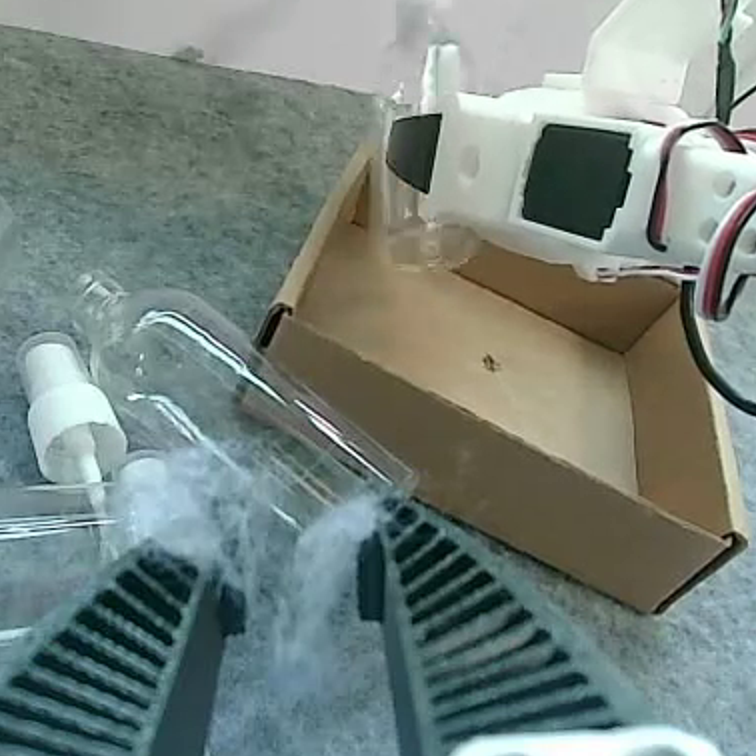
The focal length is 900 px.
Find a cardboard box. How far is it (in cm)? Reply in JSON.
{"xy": [551, 413], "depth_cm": 35.2}
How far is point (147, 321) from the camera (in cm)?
30.1
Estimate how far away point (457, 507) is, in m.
0.288
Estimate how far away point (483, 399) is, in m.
0.342
